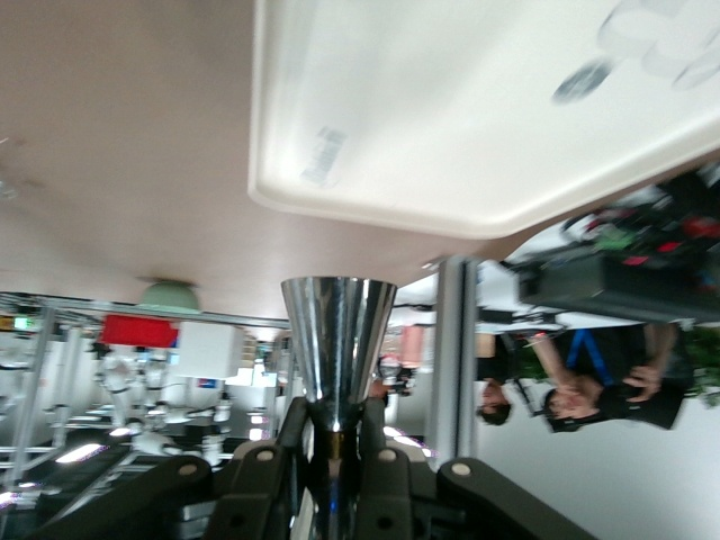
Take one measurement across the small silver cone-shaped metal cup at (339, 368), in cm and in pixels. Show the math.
Real size ≈ 4.9 cm
Endpoints: (339, 277), (339, 431)
Apparent size = 431 - 277 = 154 px
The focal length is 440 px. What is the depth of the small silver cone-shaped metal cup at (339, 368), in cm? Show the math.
Depth = focal length × real size / apparent size = 440 × 4.9 / 154 = 14.0 cm
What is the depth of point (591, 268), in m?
0.441
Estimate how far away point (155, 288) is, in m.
0.931
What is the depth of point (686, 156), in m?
0.229
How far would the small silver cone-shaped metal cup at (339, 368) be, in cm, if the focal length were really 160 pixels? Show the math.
Depth = focal length × real size / apparent size = 160 × 4.9 / 154 = 5.1 cm
